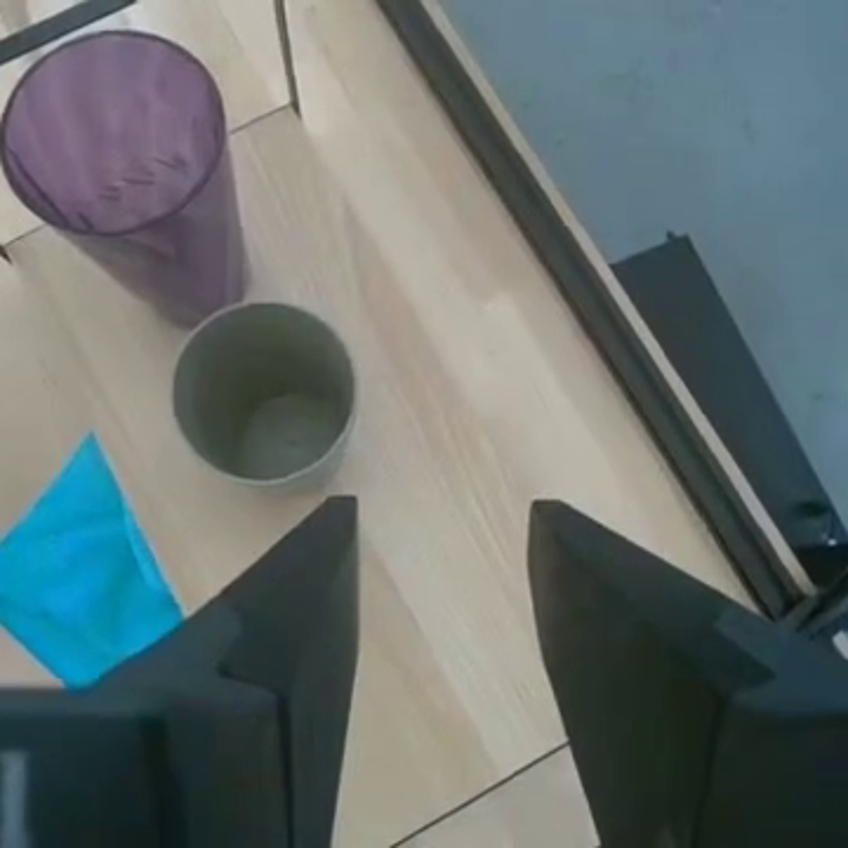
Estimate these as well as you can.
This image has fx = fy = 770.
Operator: my fingertips and the purple tumbler at 114,118, less than 6.4 in apart? Reply YES or NO.
Robot: NO
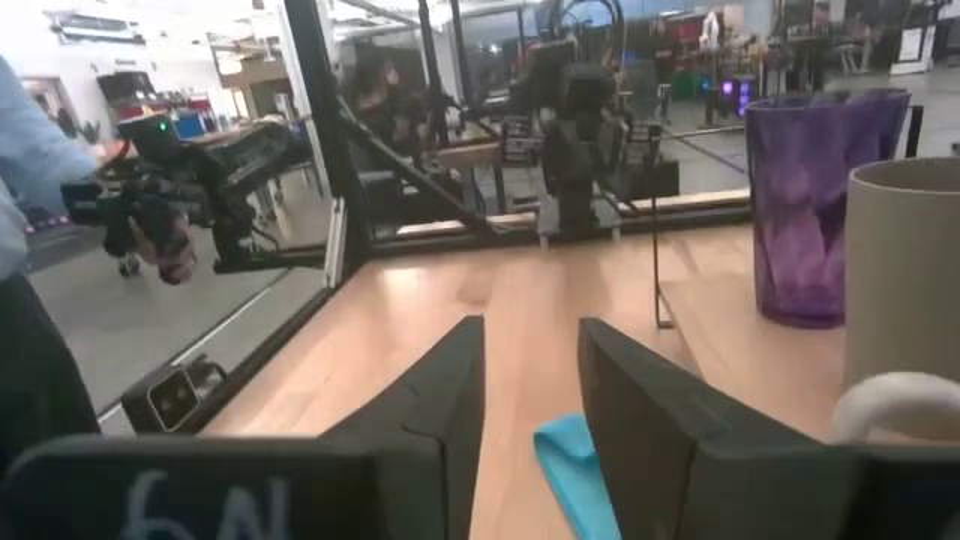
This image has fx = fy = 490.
Operator: my fingertips and the purple tumbler at 818,134, less than 6 in apart? Reply YES or NO.
Robot: NO
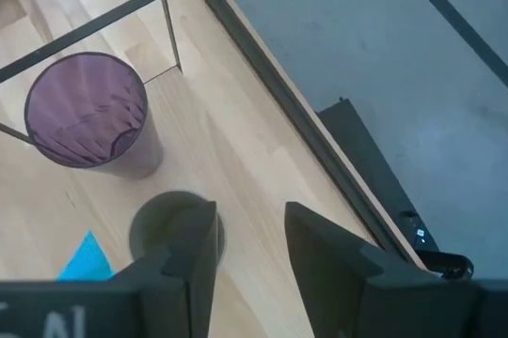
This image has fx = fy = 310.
Operator: my fingertips and the purple tumbler at 88,118, less than 6.7 in apart? Reply YES or NO.
Robot: NO
